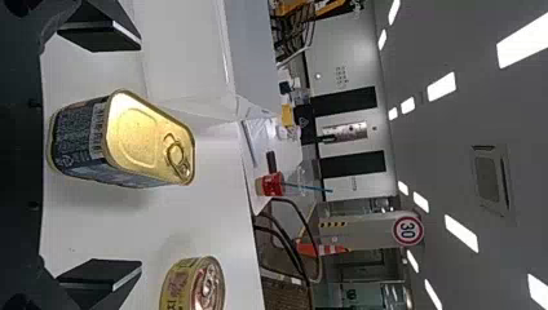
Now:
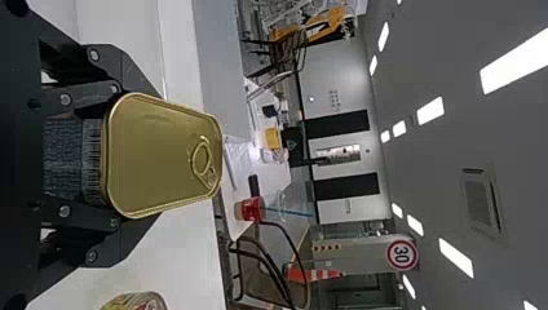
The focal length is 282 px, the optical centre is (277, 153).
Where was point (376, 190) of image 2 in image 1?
[383, 168]
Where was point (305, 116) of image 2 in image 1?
[312, 94]
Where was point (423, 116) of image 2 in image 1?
[433, 93]
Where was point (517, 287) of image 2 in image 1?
[521, 262]
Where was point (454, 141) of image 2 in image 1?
[465, 118]
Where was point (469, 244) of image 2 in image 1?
[476, 220]
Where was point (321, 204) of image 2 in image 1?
[327, 182]
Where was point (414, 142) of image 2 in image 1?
[423, 119]
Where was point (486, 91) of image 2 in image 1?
[502, 65]
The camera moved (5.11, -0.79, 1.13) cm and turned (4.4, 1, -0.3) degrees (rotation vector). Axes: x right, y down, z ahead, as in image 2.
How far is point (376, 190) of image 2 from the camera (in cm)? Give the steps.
In image 1: (383, 168)
Lens distortion: small
With the camera's turn undone = (383, 168) rotated by (-4.4, -1, 0.3) degrees = (378, 190)
Parallax in x = 378 - 376 = 2 px, too small to triangulate
Estimated depth ≈ 773.1 cm
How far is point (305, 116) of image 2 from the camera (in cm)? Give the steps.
In image 1: (312, 94)
Lens distortion: small
With the camera's turn undone = (312, 94) rotated by (-4.4, -1, 0.3) degrees = (307, 117)
Parallax in x = 307 - 305 = 2 px, too small to triangulate
Estimated depth ≈ 775.4 cm
